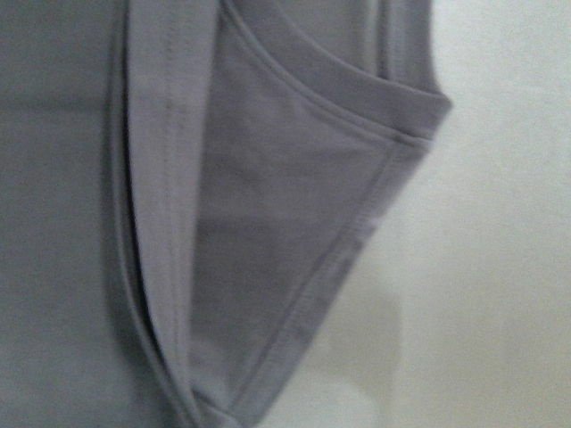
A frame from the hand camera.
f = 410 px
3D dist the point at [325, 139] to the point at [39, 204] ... 4.3 inches.
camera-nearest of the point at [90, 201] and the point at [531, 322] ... The point at [90, 201].
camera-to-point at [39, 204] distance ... 5.9 inches.
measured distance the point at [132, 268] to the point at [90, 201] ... 1.2 inches.
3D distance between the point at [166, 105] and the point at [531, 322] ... 7.1 inches.
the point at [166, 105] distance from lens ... 6.0 inches.
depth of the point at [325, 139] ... 6.5 inches.
